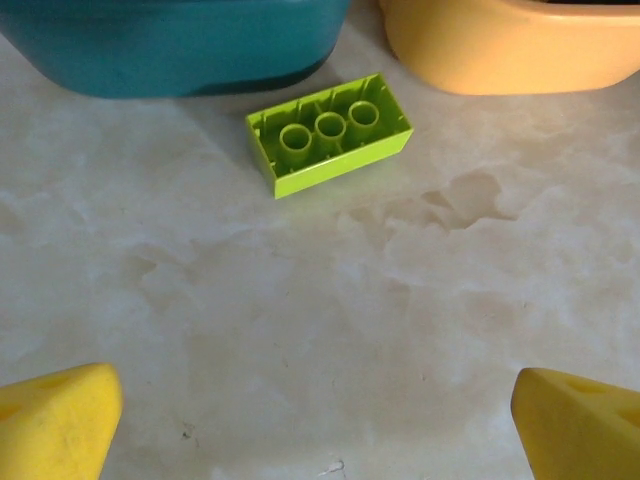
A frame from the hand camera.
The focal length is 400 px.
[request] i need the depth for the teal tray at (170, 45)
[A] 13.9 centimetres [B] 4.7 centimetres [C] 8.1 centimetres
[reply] A
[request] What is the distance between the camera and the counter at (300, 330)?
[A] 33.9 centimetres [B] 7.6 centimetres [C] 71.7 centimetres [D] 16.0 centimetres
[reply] D
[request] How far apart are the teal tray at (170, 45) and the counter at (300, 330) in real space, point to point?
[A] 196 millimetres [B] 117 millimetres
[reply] B
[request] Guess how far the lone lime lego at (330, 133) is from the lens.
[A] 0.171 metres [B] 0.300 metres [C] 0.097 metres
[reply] A
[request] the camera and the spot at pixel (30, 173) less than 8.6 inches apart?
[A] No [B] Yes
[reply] B
